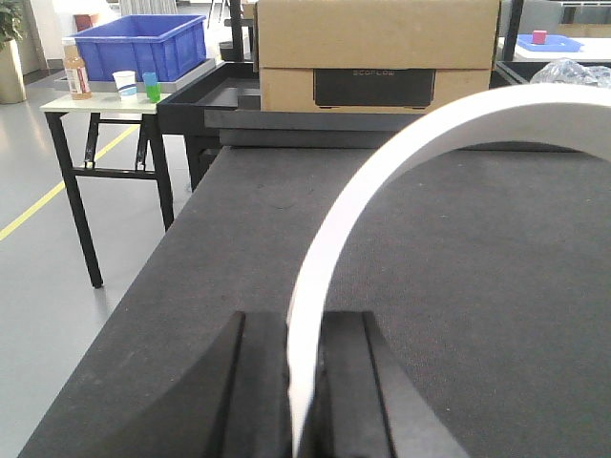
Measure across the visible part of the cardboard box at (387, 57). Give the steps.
True size ≈ 45.2 cm
Endpoints: (260, 57), (494, 57)
Size in pixels = 494 − 260 = 234 px
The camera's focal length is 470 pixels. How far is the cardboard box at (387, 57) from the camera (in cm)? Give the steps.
Distance = focal length × true size / size in pixels = 470 × 45.2 / 234 = 90.8 cm
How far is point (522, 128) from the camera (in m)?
0.134
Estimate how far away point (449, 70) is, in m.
0.940
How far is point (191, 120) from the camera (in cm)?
146.1
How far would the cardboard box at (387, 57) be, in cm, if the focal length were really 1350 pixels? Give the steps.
Distance = focal length × true size / size in pixels = 1350 × 45.2 / 234 = 260.8 cm
